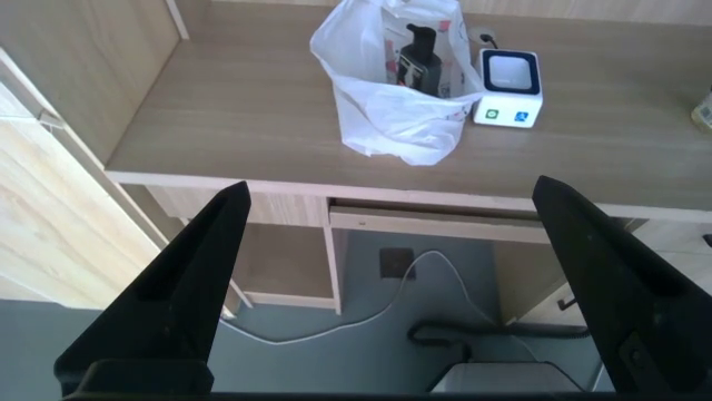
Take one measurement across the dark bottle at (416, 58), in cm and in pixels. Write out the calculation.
Real span ≈ 5.9 cm
Endpoints: (399, 56), (441, 62)
Span in pixels = √((441 − 399)² + (62 − 56)²) = 42 px
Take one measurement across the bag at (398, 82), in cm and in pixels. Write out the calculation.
Real span ≈ 20.5 cm
Endpoints: (333, 82), (481, 82)
Span in pixels = 481 − 333 = 148 px
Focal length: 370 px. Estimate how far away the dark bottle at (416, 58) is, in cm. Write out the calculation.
Distance from the camera = focal length × real span ÷ span in pixels = 370 × 5.9 ÷ 42 = 52.0 cm
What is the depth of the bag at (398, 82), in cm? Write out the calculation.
Distance from the camera = focal length × real span ÷ span in pixels = 370 × 20.5 ÷ 148 = 51.2 cm
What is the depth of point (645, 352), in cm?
7.9
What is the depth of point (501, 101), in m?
0.540
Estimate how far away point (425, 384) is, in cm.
100.3
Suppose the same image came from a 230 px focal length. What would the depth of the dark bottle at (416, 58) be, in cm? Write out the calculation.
Distance from the camera = focal length × real span ÷ span in pixels = 230 × 5.9 ÷ 42 = 32.3 cm
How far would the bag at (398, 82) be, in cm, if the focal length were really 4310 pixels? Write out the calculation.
Distance from the camera = focal length × real span ÷ span in pixels = 4310 × 20.5 ÷ 148 = 597.0 cm
